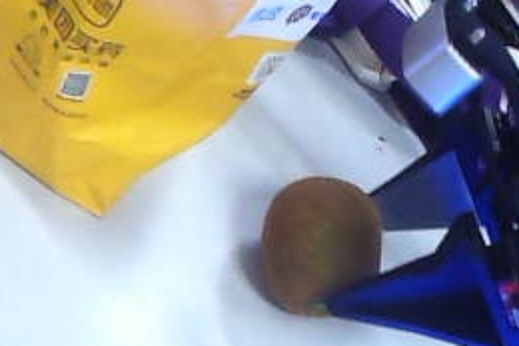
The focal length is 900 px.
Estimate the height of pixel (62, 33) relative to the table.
approx. 8.9 centimetres
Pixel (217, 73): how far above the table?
approx. 8.8 centimetres
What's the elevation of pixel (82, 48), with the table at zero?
approx. 8.9 centimetres
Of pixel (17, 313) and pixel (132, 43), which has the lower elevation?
pixel (17, 313)
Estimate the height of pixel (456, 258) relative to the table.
approx. 9.6 centimetres
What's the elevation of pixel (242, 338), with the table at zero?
approx. 0.0 centimetres
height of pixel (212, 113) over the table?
approx. 6.2 centimetres
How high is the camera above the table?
approx. 31.6 centimetres
